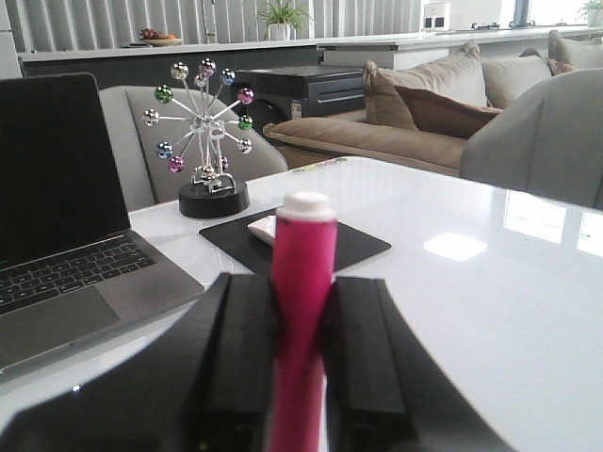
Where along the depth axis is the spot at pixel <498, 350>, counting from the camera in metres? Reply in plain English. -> It's roughly 0.373 metres from the lens.
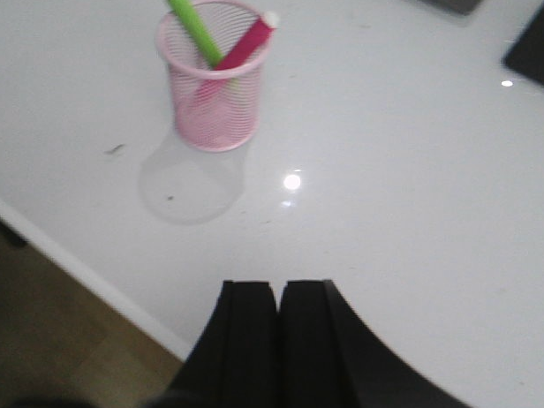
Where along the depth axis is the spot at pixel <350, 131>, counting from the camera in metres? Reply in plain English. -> It's roughly 0.428 metres from the lens.
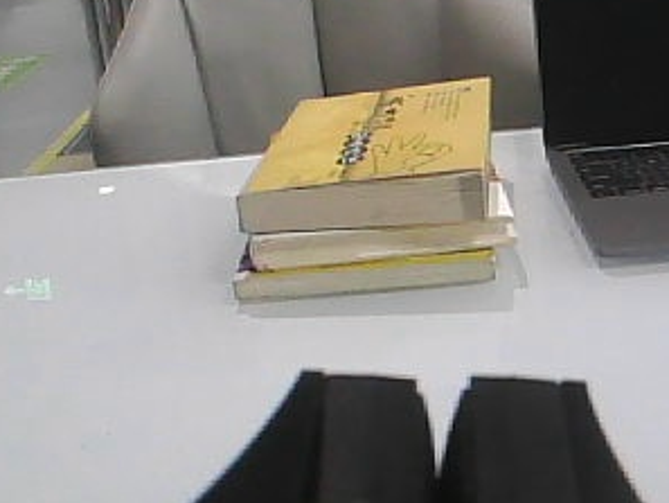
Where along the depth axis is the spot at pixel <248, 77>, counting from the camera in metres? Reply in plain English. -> It's roughly 1.161 metres from the lens.
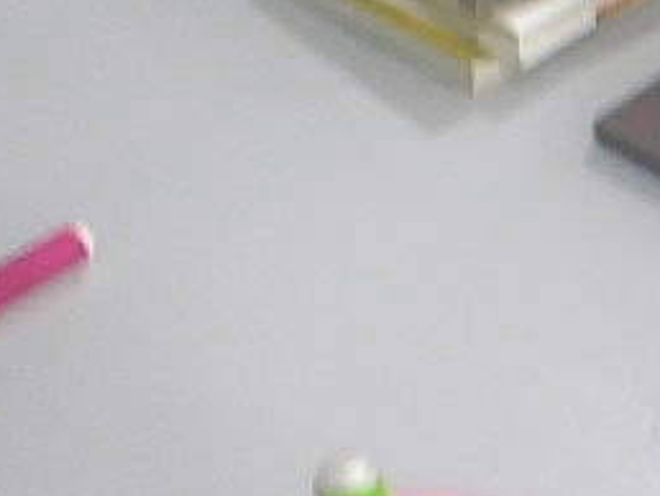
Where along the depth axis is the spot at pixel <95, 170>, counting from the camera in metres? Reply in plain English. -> It's roughly 0.545 metres from the lens.
